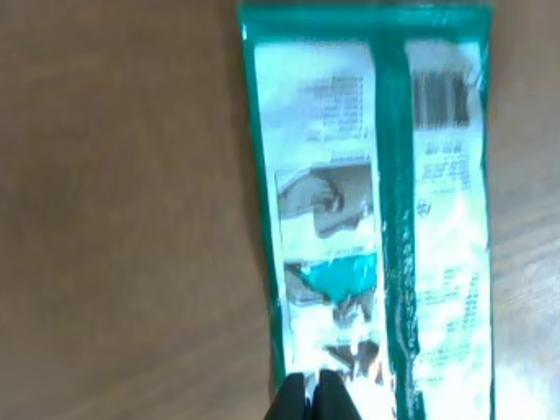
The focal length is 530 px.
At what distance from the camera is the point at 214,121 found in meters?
0.274

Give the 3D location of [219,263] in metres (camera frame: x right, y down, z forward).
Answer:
(-0.031, 0.028, 0.281)

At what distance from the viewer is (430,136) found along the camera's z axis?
28.1 centimetres

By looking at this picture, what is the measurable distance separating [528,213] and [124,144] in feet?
0.782

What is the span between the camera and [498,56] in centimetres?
30.5

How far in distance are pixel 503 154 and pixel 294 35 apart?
5.73 inches

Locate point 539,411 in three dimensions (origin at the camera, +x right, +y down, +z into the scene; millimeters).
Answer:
(171, 132, 335)

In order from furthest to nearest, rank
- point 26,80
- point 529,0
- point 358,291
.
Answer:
1. point 529,0
2. point 358,291
3. point 26,80

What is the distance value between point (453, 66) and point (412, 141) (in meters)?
0.048

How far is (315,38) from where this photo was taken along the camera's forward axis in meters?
0.268

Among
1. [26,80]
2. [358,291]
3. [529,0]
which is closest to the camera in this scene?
[26,80]

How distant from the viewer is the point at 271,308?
0.289 meters

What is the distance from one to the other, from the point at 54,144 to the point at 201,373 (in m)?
0.137

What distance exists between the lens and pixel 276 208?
271 mm

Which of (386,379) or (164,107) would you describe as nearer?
(164,107)

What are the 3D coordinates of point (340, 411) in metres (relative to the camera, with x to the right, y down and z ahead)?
(0.009, 0.030, 0.079)

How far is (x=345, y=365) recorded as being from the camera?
0.285 metres

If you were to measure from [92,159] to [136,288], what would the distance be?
0.067 meters

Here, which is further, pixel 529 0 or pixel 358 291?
pixel 529 0

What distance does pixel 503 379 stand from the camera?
0.327 m

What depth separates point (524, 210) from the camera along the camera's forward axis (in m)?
0.318

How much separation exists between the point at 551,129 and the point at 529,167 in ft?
0.090

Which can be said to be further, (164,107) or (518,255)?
(518,255)
